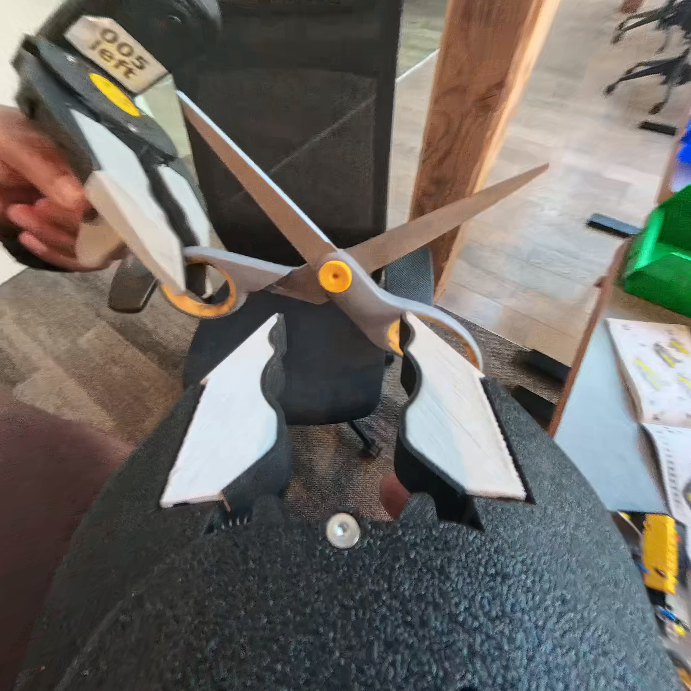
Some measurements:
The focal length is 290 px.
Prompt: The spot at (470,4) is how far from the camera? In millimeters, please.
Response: I'd estimate 559 millimeters.

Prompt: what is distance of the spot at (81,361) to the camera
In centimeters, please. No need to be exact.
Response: About 129 centimeters.

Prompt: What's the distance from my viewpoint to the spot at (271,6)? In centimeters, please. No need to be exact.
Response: 49 centimeters.

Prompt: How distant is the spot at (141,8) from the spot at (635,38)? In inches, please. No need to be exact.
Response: Just about 193 inches.

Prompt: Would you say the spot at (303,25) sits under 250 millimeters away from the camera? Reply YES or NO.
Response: NO.

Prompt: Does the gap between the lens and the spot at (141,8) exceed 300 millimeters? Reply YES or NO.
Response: NO.

